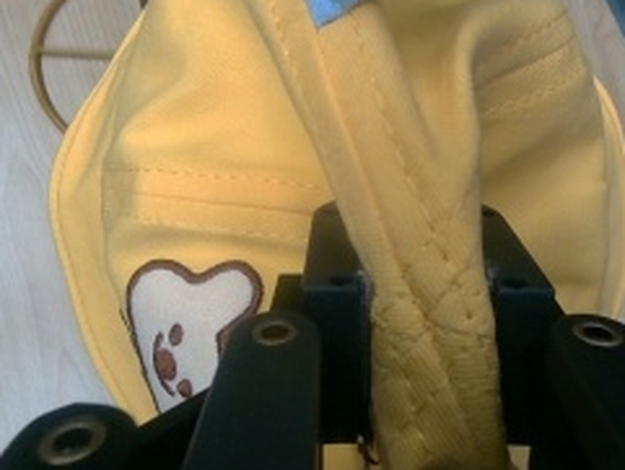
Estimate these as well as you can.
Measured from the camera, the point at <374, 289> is 8.2 centimetres away.
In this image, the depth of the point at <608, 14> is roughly 46.0 centimetres.
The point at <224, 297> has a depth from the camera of 11.1 centimetres.
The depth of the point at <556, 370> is 6.8 centimetres.
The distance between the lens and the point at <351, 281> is 8.0 centimetres.
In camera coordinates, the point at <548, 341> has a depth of 7.2 centimetres.
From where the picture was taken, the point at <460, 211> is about 8.3 centimetres away.
